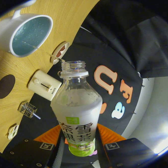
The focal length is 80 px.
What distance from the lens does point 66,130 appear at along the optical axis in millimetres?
86

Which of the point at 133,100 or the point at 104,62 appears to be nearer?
the point at 104,62

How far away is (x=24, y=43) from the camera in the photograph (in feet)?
0.294

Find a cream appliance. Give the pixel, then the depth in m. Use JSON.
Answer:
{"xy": [44, 85], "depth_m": 0.359}

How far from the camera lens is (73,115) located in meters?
0.072

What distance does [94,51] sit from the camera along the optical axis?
34.21 inches

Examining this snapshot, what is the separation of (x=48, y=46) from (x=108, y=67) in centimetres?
76.1

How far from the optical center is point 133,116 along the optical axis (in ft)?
3.863

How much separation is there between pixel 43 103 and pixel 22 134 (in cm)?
44.2

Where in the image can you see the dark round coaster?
[5, 86]

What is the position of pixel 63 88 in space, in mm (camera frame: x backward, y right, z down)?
(-88, -23, 5)

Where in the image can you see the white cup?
(21, 34)

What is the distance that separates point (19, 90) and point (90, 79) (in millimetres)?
621

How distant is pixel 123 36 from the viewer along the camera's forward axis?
75.5cm

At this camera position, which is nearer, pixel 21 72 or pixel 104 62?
pixel 21 72

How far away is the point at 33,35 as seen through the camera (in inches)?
3.62

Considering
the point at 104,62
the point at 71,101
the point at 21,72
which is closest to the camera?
the point at 71,101

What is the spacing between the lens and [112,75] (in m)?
0.933

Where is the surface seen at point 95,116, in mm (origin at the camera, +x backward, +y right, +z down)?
(-84, 13, 41)

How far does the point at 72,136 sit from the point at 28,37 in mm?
187
